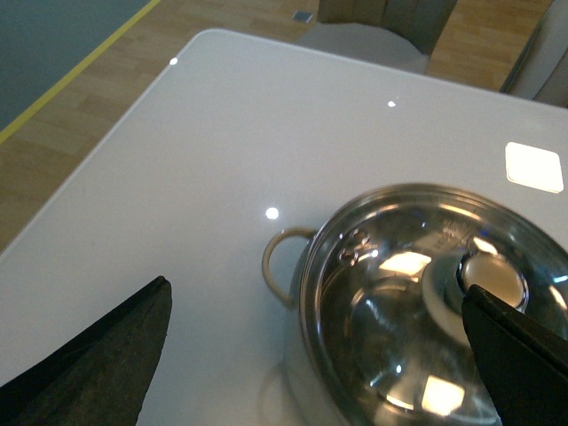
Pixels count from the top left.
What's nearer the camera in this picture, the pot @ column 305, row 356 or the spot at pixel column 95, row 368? the spot at pixel column 95, row 368
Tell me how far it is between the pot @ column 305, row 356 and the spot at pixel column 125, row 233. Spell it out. thirty-one centimetres
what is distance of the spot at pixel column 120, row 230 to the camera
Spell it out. forty-five centimetres
